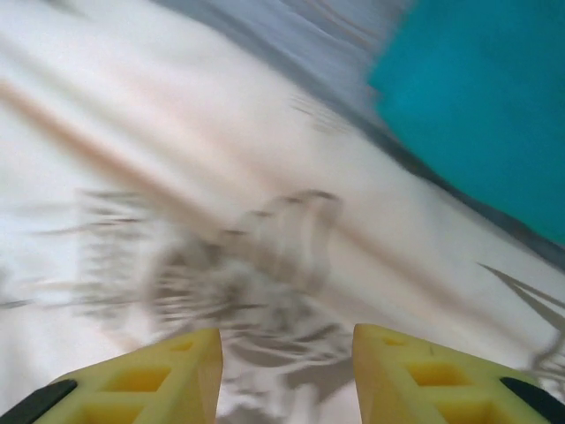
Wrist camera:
To line the gripper up with the teal garment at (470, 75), it should move 5 cm to the right and 7 cm up.
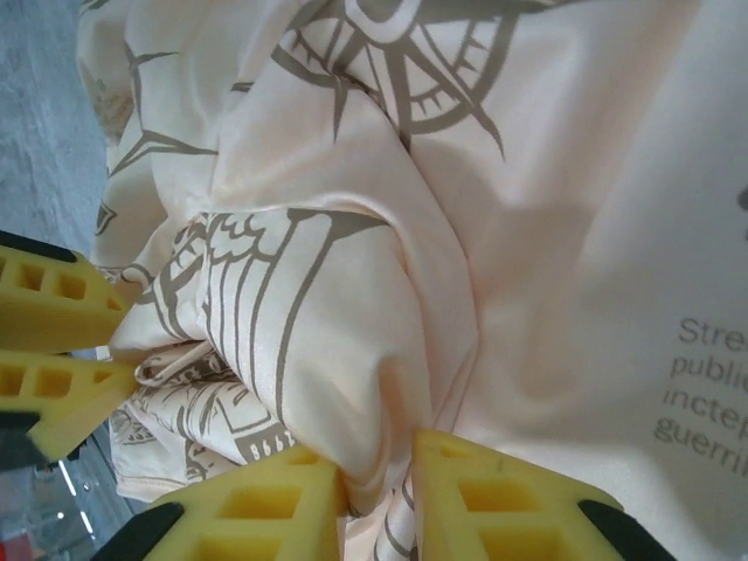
To line the gripper up with the pale cloth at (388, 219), it should move 0 cm to the right and 4 cm up.
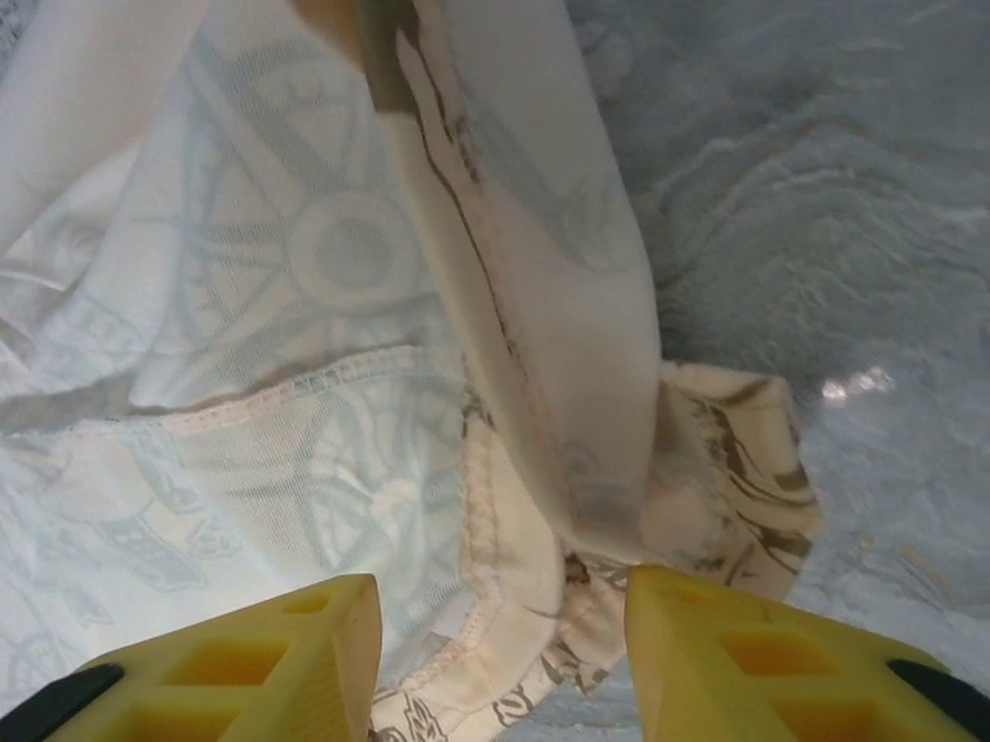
To line the gripper up with the cloth at (328, 320), it should move 3 cm to the left and 3 cm up.
